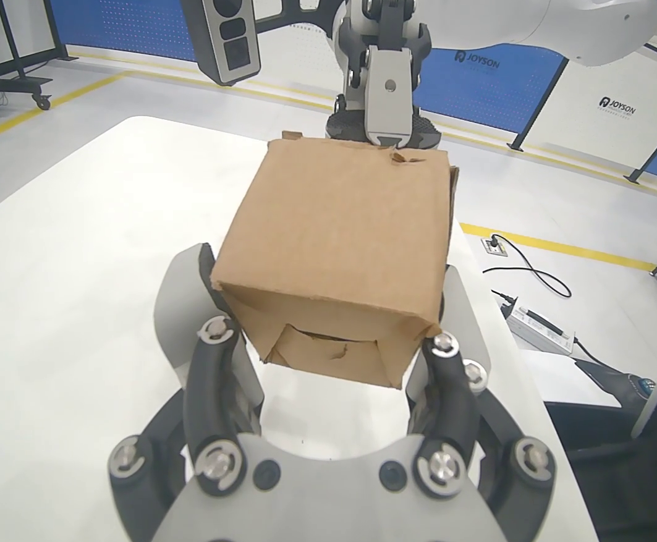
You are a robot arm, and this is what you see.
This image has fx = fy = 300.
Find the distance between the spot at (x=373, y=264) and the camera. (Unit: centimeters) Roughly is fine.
9
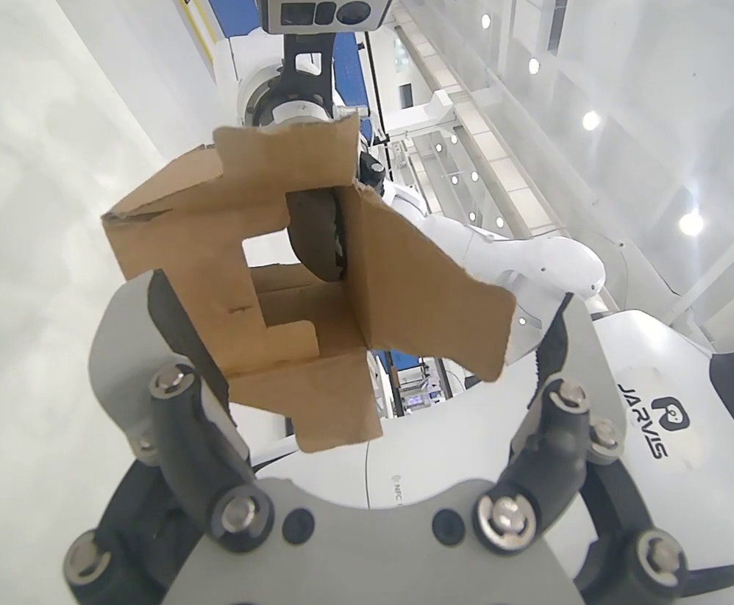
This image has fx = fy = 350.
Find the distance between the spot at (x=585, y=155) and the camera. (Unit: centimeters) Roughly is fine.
457
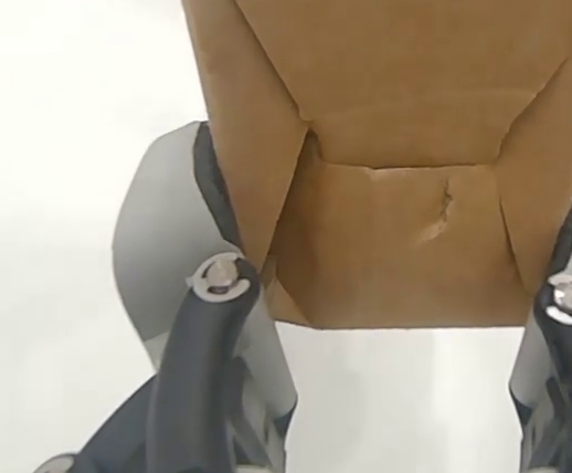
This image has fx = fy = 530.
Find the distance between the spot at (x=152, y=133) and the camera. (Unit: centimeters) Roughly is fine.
39
